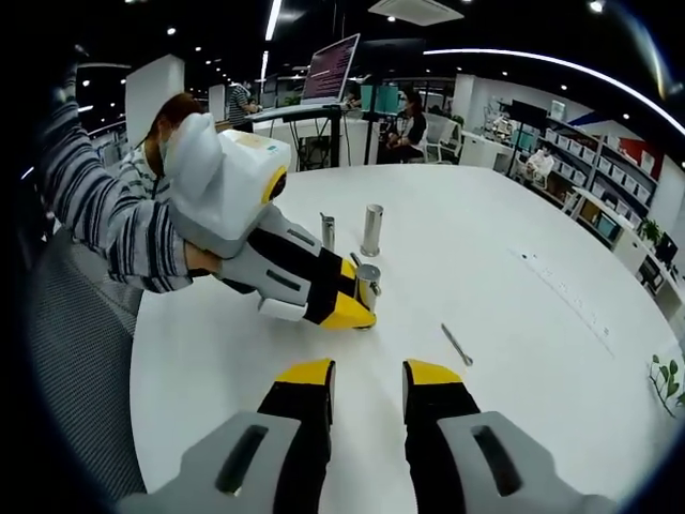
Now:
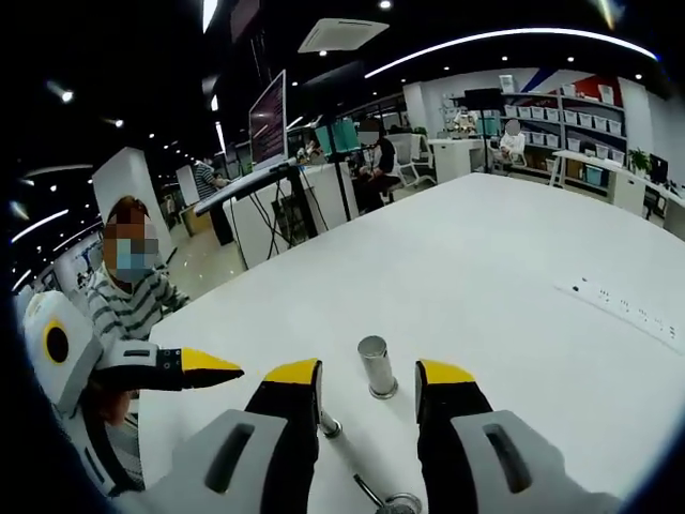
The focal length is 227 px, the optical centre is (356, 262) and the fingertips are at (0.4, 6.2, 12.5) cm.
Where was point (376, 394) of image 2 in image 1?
[364, 252]
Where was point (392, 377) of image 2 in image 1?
[377, 244]
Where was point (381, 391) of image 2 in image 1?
[368, 250]
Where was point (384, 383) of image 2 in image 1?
[371, 245]
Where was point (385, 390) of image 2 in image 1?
[372, 250]
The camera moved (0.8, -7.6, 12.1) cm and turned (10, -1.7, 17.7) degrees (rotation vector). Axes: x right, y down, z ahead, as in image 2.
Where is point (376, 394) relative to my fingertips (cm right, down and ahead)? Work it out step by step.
In image 1: (364, 252)
Lens distortion: too large to triangulate
Depth by eye: about 16.7 cm
Right of the camera: about 1.6 cm
Down from the camera: about 11.1 cm
Offset = (right, down, depth) - fingertips = (1.6, 11.1, 16.7) - (0.4, 6.2, 12.5) = (1.2, 4.9, 4.2) cm
Between the fingers? no
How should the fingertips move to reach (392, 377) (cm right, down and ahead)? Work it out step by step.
In image 1: (377, 244)
Lens distortion: too large to triangulate
Depth by eye: about 16.2 cm
Right of the camera: about 2.8 cm
Down from the camera: about 9.1 cm
Offset = (right, down, depth) - fingertips = (2.8, 9.1, 16.2) - (0.4, 6.2, 12.5) = (2.4, 2.9, 3.7) cm
Between the fingers? no
